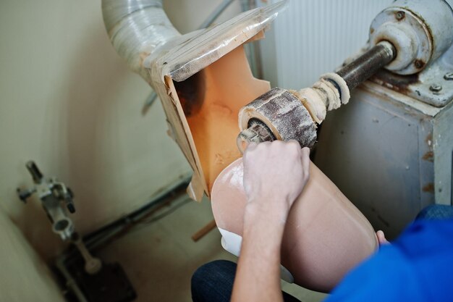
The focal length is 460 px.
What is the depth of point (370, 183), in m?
1.10
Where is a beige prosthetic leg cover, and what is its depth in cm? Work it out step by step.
Position in the image: (305, 230)
Edges: (211, 191), (369, 255)
Size in pixels = √((369 − 211)² + (255 − 191)²) = 170 px
Real size ≈ 25.8 cm
Distance from the camera = focal length × real size / size in pixels = 460 × 25.8 / 170 = 69.8 cm
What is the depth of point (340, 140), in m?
1.12
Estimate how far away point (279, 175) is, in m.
0.67
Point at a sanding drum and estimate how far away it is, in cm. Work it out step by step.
Position in the image: (276, 120)
Edges: (239, 120), (312, 120)
Size in pixels = 312 − 239 = 73 px
Real size ≈ 11.7 cm
Distance from the camera = focal length × real size / size in pixels = 460 × 11.7 / 73 = 73.7 cm
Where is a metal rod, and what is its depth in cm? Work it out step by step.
Position in the image: (367, 64)
Edges: (344, 80), (394, 46)
Size in pixels = √((394 − 344)² + (80 − 46)²) = 60 px
Real size ≈ 11.2 cm
Distance from the camera = focal length × real size / size in pixels = 460 × 11.2 / 60 = 85.9 cm
